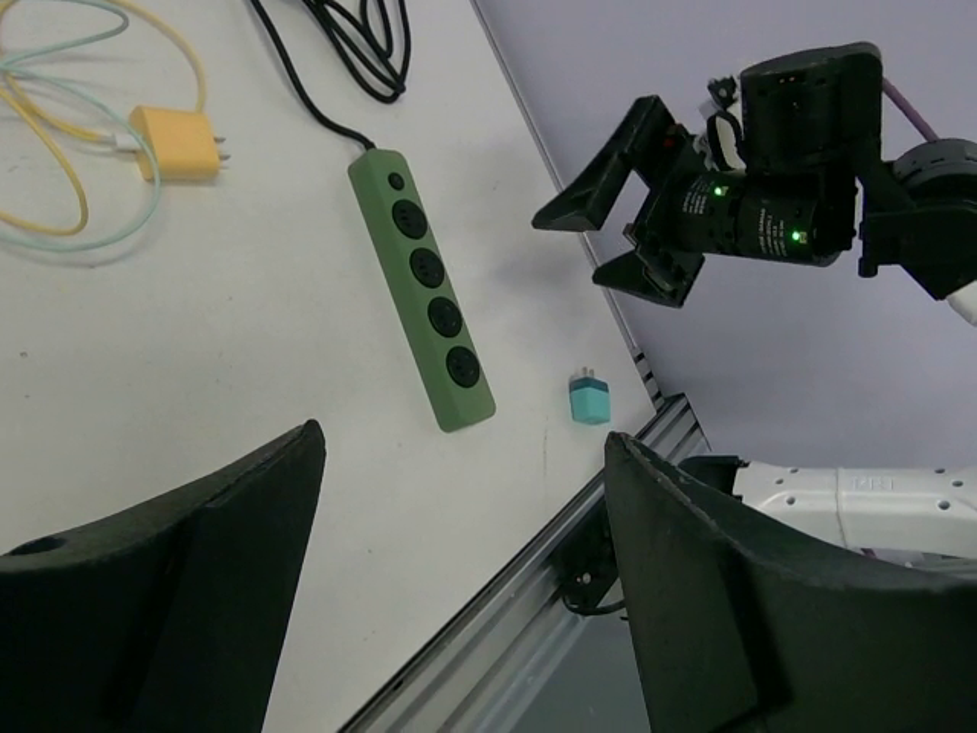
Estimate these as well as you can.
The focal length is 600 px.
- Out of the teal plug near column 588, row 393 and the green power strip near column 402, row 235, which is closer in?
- The green power strip.
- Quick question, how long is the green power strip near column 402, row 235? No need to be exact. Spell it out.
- Twenty-five centimetres.
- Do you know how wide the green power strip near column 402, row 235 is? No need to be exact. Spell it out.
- Five centimetres.
